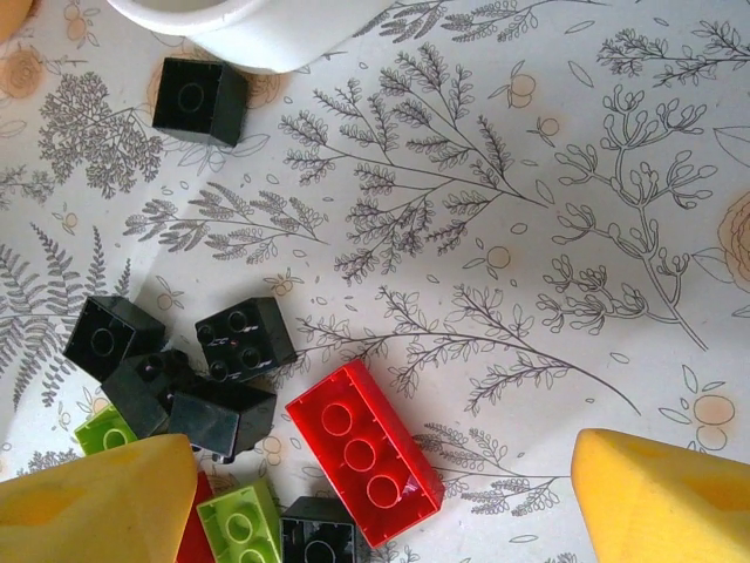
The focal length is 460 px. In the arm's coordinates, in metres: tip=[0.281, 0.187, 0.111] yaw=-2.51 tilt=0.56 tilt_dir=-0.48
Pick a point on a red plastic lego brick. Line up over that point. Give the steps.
Red plastic lego brick: at (376, 468)
Where the gripper would land: (447, 381)
Offset right in the image ~ -0.025 m
Offset up in the image ~ -0.031 m
Image right, in the arm's axes = (cos(yaw), sin(yaw)) = (cos(-2.51), sin(-2.51)) = (-0.807, -0.590)
Image up, in the arm's axes = (-sin(yaw), cos(yaw)) = (0.590, -0.807)
Move = offset right * image right + offset up * image up = -0.025 * (-0.807, -0.590) + (-0.031) * (0.590, -0.807) = (0.002, 0.040) m
New position = tip + move = (0.281, 0.187) + (0.002, 0.040) = (0.283, 0.227) m
Distance to move = sqrt(0.002**2 + 0.040**2) = 0.040 m
Lined up before moving (within 0.02 m)? 0.040 >= 0.02, so no
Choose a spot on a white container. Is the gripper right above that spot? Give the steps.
White container: at (261, 35)
Where the gripper would land: (447, 381)
Offset right in the image ~ -0.056 m
Offset up in the image ~ 0.129 m
Image right, in the arm's axes = (cos(yaw), sin(yaw)) = (cos(-2.51), sin(-2.51)) = (-0.807, -0.590)
Image up, in the arm's axes = (-sin(yaw), cos(yaw)) = (0.590, -0.807)
Move = offset right * image right + offset up * image up = -0.056 * (-0.807, -0.590) + 0.129 * (0.590, -0.807) = (0.121, -0.071) m
New position = tip + move = (0.281, 0.187) + (0.121, -0.071) = (0.402, 0.116) m
Distance to move = sqrt(0.121**2 + (-0.071)**2) = 0.140 m
Lined up (within 0.02 m)? 0.140 >= 0.02, so no
